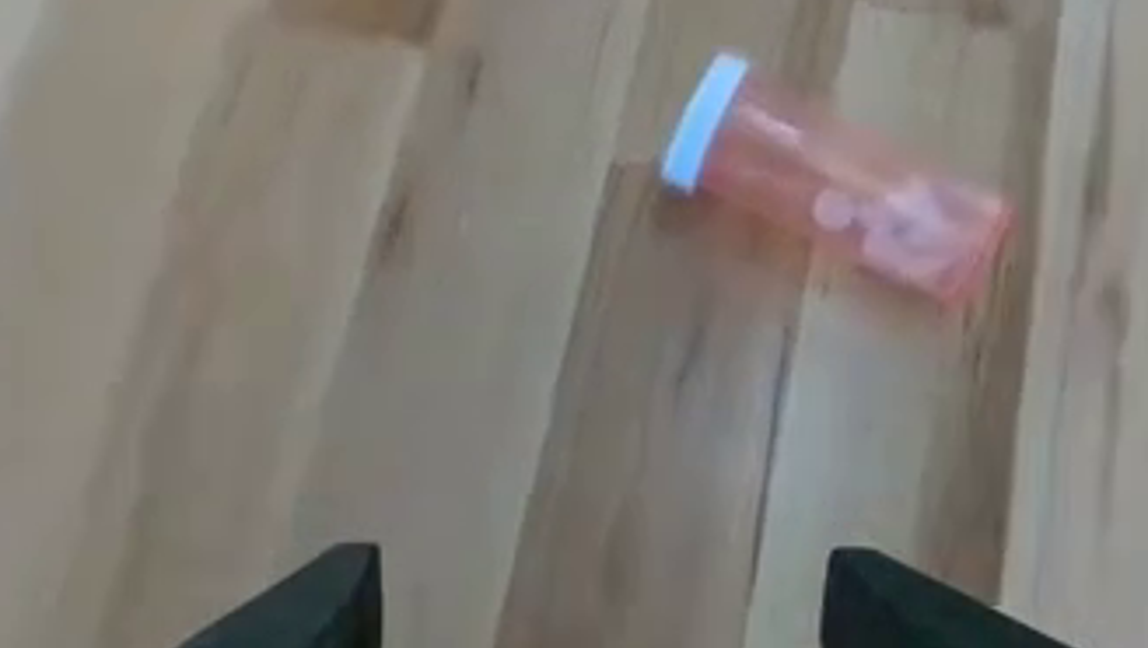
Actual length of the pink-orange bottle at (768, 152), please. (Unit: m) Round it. 0.07 metres.
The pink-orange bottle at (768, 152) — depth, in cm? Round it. 22 centimetres.
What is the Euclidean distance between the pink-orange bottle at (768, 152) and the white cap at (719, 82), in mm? 17 millimetres.
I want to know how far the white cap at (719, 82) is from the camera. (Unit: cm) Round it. 21 centimetres.
